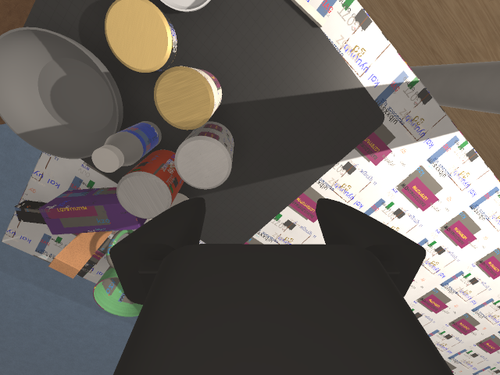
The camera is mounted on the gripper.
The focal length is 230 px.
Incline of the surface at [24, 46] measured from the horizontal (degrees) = 58
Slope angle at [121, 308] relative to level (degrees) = 89
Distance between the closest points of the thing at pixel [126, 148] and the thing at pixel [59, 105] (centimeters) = 0.8
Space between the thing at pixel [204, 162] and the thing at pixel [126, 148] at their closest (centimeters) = 4.9
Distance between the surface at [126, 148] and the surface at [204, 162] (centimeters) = 9.6
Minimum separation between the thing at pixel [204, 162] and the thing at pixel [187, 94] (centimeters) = 1.0
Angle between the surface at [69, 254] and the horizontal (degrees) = 90
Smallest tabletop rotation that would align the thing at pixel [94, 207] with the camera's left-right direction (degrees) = 3
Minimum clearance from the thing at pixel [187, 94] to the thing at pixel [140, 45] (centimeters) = 2.4
